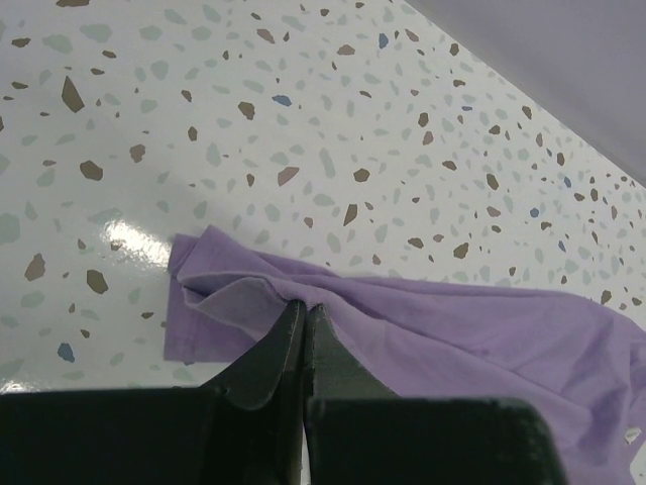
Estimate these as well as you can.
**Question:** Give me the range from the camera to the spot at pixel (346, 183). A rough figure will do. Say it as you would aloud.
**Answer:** Forty centimetres.

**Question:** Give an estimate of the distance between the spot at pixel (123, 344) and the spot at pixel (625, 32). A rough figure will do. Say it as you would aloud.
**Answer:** Sixty-one centimetres.

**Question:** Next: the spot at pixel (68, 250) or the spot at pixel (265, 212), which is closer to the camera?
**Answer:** The spot at pixel (68, 250).

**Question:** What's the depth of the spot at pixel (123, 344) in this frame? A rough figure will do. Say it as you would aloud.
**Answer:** Thirty-one centimetres.

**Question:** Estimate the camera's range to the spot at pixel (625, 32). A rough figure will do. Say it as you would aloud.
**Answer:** Forty-four centimetres.

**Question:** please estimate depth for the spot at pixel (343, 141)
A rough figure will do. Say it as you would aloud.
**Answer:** Forty-one centimetres.

